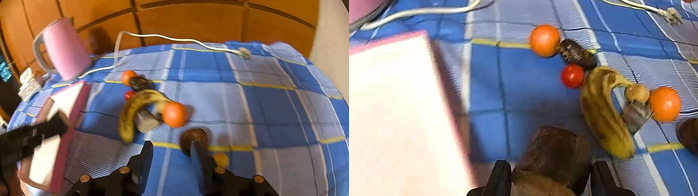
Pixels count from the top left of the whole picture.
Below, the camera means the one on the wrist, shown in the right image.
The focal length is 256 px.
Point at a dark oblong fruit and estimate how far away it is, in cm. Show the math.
Pixel: (576, 53)
Opposite edges: (559, 44), (593, 68)
Size in pixels = sqrt((593 - 559)^2 + (68 - 44)^2) = 42 px
Physical size ≈ 4.8 cm
Depth = focal length * physical size / size in pixels = 256 * 4.8 / 42 = 29.3 cm
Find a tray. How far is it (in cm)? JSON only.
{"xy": [356, 126], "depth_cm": 18.7}
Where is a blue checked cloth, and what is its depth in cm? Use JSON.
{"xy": [518, 92], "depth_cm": 25.9}
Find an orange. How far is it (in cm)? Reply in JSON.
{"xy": [664, 104], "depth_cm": 26.2}
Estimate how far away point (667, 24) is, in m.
0.471
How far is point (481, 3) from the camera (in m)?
0.361
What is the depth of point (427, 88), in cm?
23.1
